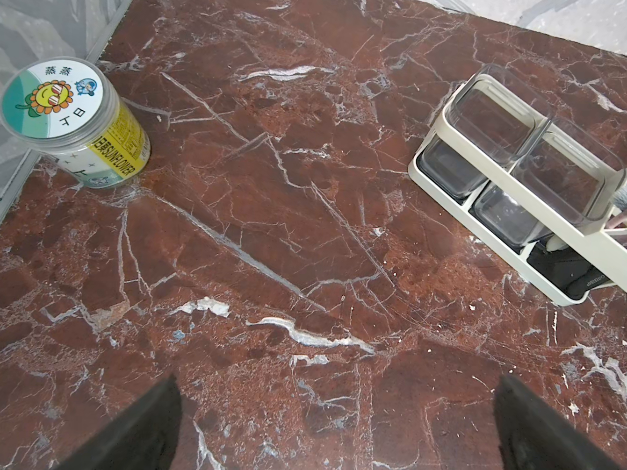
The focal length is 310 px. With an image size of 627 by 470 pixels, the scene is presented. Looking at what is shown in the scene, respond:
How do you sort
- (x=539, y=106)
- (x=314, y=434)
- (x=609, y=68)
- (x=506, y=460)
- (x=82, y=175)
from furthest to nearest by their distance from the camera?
(x=609, y=68)
(x=539, y=106)
(x=82, y=175)
(x=314, y=434)
(x=506, y=460)

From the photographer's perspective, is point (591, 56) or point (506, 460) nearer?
point (506, 460)

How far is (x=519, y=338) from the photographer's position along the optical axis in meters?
0.319

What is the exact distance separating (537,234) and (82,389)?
17.63 inches

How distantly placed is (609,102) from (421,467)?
20.35 inches

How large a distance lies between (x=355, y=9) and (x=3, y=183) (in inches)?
18.87

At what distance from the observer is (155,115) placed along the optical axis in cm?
37.1

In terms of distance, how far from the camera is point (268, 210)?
1.131 ft

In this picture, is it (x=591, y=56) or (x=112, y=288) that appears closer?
(x=112, y=288)

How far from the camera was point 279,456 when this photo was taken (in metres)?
0.284

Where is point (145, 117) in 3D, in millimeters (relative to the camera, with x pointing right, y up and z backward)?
(-192, 128, -369)

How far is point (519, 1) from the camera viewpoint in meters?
0.435

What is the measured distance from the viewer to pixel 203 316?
31.2cm

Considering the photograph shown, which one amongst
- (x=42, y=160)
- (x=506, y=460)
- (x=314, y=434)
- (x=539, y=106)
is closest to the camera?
(x=506, y=460)

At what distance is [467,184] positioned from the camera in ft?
1.110

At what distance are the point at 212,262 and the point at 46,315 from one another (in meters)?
0.148

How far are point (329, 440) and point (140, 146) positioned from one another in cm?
32.5

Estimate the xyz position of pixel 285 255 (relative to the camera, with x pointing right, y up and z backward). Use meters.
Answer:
(-0.028, -0.019, -0.332)

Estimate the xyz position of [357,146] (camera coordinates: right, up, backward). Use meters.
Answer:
(0.054, 0.101, -0.373)

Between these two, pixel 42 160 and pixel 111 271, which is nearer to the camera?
pixel 111 271

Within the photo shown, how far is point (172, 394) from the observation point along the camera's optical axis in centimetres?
9.9

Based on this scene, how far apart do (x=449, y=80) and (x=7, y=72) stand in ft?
1.719

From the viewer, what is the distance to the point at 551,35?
45.9 cm
